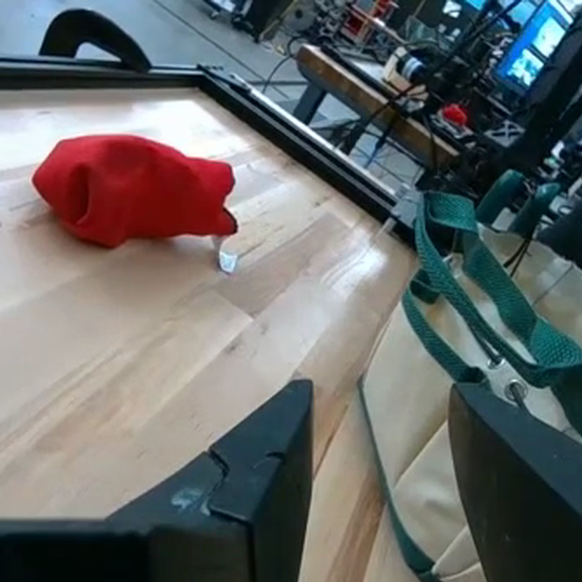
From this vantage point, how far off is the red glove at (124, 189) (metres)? 0.346 m.
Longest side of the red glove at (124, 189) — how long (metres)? 0.125 m or so.
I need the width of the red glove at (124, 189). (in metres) About 0.064 m, judging by the image.
